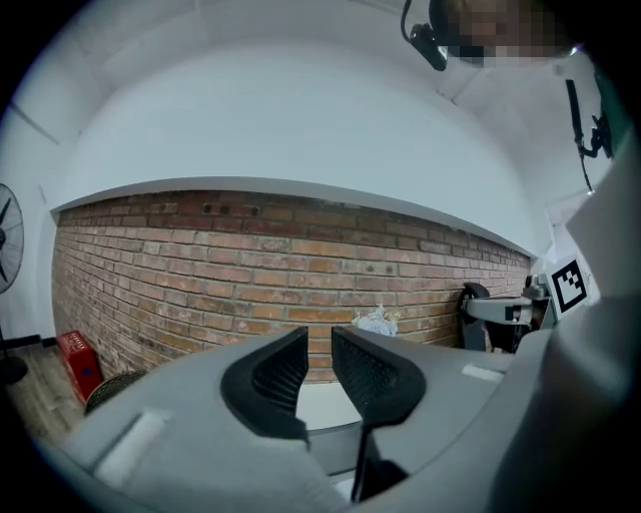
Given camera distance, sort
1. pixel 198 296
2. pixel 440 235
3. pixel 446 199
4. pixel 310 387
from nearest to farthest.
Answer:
pixel 310 387, pixel 198 296, pixel 446 199, pixel 440 235

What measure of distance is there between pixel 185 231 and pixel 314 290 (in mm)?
547

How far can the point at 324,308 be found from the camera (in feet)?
1.697

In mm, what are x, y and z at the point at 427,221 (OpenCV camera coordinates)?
(521, -161, 645)

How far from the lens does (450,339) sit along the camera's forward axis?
1.943 ft

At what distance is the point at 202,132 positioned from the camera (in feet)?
1.242

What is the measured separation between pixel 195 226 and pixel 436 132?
4.034 feet

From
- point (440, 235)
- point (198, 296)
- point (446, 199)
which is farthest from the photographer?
point (440, 235)

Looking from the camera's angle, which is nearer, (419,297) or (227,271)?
(227,271)

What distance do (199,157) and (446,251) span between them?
1.121 metres

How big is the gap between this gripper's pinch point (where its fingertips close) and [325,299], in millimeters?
425

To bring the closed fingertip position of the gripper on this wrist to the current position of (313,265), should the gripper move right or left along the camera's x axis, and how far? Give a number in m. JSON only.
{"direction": "left", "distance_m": 0.032}

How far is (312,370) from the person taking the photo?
0.479 metres

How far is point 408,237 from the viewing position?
24.12 inches

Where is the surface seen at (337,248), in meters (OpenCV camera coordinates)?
(0.060, -0.021, 0.553)

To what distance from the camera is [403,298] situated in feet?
1.877

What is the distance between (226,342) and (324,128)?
83.7 cm

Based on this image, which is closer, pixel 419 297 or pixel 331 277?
pixel 331 277

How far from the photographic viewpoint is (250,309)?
477mm

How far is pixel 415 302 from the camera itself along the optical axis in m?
0.580

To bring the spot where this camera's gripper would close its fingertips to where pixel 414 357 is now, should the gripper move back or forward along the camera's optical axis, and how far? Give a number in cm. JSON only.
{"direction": "back", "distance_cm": 6.2}

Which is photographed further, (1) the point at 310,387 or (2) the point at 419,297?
(2) the point at 419,297

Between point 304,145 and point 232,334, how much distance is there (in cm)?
68.5

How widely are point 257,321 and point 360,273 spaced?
40.5 centimetres

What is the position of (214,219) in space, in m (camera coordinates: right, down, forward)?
(-0.397, -0.131, 0.494)

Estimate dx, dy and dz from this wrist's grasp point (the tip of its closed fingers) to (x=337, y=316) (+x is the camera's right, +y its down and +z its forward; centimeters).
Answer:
(5.1, 16.8, 41.1)

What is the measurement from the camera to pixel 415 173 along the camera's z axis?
0.486 meters
